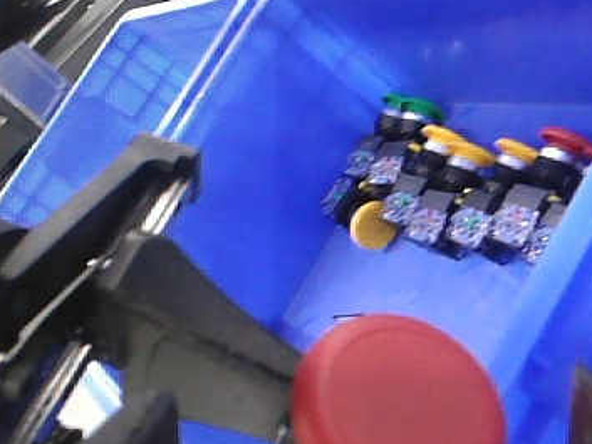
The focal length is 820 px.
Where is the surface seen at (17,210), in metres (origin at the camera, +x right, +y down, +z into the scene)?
(-0.333, -0.014, 1.025)

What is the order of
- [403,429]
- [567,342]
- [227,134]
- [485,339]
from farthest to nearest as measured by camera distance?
[227,134]
[485,339]
[567,342]
[403,429]

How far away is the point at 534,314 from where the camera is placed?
26.2 cm

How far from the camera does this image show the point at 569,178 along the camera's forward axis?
0.454 meters

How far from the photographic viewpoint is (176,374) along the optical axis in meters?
0.200

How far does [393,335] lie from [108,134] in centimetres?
93.7

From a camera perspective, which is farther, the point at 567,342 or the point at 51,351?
the point at 567,342

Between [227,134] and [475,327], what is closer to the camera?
[475,327]

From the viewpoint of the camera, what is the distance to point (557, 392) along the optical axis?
10.41 inches

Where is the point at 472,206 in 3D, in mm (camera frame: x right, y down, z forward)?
(110, -9, 509)

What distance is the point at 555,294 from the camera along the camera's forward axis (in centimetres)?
26.1

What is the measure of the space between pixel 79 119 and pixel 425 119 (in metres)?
0.558

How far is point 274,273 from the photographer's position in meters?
0.683

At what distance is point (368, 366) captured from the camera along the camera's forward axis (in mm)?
152

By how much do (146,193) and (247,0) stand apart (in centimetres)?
45.2

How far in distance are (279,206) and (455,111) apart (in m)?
0.163

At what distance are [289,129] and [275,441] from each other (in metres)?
0.493

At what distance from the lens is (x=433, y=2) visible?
0.503 metres

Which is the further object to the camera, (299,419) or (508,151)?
(508,151)

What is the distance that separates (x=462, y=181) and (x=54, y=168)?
2.104ft

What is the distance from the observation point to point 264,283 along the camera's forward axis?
681 millimetres

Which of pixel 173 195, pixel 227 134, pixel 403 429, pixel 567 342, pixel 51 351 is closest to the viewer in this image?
pixel 403 429

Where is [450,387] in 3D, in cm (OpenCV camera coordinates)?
(2.8, 3.0, 15.0)
